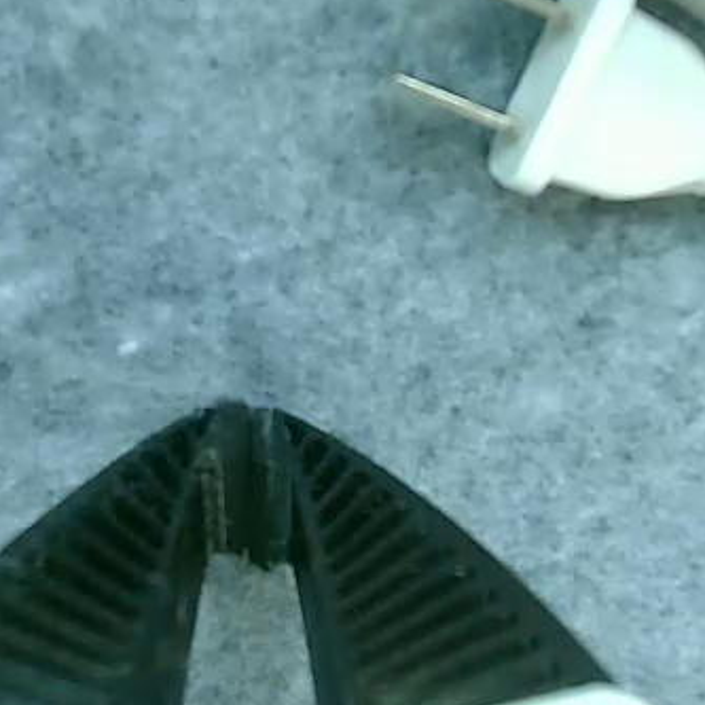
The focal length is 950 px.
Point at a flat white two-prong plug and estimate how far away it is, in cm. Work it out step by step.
Location: (623, 119)
Endpoints: (565, 188), (686, 38)
Span in the image = √((686 − 565)² + (188 − 38)²) = 193 px
Actual span ≈ 2.0 cm
Depth = focal length × actual span / span in the image = 950 × 2.0 / 193 = 9.8 cm
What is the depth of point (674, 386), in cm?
12.1
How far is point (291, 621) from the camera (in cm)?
12.9
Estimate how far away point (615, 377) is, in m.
0.12
